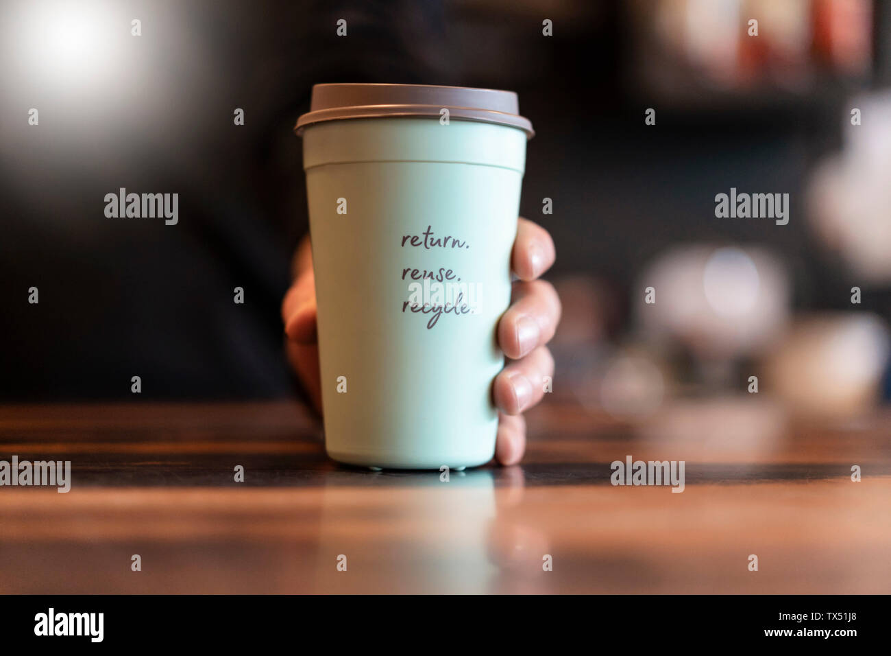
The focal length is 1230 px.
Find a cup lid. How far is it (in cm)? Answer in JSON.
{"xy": [412, 103], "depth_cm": 46.4}
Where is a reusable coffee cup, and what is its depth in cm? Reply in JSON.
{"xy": [412, 266], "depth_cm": 47.0}
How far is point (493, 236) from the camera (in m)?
0.48
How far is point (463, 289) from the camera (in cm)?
47.5
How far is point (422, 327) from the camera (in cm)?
47.2
